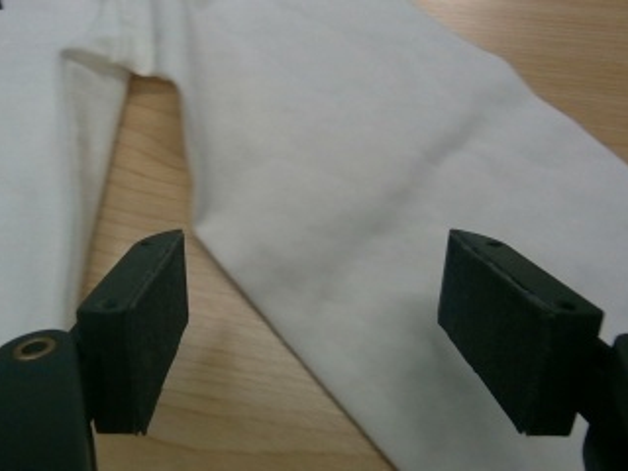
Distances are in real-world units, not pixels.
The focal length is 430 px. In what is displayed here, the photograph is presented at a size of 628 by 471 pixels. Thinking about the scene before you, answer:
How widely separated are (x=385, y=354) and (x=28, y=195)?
4.96 inches

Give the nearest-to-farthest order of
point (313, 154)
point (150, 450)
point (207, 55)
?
1. point (150, 450)
2. point (313, 154)
3. point (207, 55)

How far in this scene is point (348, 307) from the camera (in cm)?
12.2

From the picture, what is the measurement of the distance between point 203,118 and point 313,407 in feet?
0.347

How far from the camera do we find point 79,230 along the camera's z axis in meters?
0.130

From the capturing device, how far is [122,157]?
151mm

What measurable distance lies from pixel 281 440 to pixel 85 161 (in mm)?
112

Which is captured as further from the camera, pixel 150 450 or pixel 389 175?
pixel 389 175

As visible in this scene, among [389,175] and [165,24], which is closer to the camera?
[389,175]

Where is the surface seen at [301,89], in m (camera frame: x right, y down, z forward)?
(-0.005, -0.055, 0.161)

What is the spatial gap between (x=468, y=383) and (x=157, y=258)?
3.30 inches

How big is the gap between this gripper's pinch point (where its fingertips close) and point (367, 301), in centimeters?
2.3

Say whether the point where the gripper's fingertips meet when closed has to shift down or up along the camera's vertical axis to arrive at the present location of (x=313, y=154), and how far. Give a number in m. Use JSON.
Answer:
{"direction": "up", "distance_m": 0.034}

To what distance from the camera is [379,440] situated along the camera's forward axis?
106 millimetres

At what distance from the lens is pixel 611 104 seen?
15.8cm

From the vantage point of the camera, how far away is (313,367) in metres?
0.114

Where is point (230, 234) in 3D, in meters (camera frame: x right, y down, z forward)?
(-0.026, 0.000, 0.133)

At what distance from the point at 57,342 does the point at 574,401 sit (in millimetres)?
81

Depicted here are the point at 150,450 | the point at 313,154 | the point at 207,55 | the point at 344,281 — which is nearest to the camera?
the point at 150,450

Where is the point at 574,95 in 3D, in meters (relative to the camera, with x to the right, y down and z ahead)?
(0.093, -0.050, 0.160)

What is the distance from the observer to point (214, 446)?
0.343ft

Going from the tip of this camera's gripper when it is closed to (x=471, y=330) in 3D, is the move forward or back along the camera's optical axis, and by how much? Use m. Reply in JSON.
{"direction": "back", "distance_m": 0.025}

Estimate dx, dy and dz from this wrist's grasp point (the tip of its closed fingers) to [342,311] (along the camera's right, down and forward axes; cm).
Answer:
(0.9, 1.5, 0.9)

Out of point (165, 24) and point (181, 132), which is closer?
point (181, 132)

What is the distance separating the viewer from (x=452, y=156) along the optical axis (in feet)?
0.480

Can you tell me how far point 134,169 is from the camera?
0.148m
